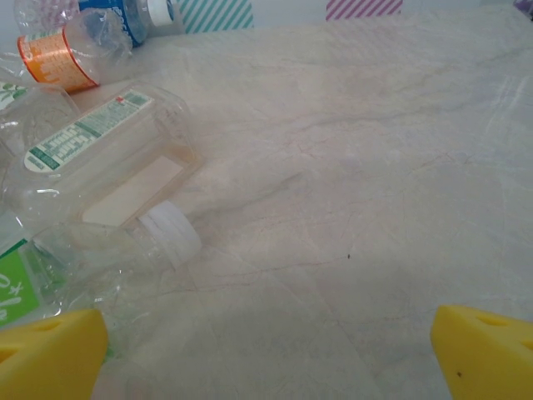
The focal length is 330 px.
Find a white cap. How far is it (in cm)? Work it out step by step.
Pixel: (169, 227)
Edge pixels: (154, 207), (191, 258)
Size in the image = sqrt((191 - 154)^2 + (258 - 207)^2) = 63 px
Actual size: about 3.2 cm
Distance from the camera = focal length * actual size / size in the image = 330 * 3.2 / 63 = 16.8 cm
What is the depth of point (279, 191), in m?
0.219
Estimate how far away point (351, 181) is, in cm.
21.8
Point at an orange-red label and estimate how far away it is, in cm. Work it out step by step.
Pixel: (47, 54)
Edge pixels: (33, 76), (72, 53)
Size in the image = sqrt((72 - 33)^2 + (76 - 53)^2) = 45 px
Actual size: about 4.1 cm
Distance from the camera = focal length * actual size / size in the image = 330 * 4.1 / 45 = 30.1 cm
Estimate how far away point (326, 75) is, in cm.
30.3
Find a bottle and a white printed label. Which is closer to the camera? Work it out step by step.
Bottle: at (84, 54), depth: about 29.3 cm
White printed label: at (54, 152), depth: about 17.5 cm
Depths: 17.5 < 29.3
Closer: white printed label
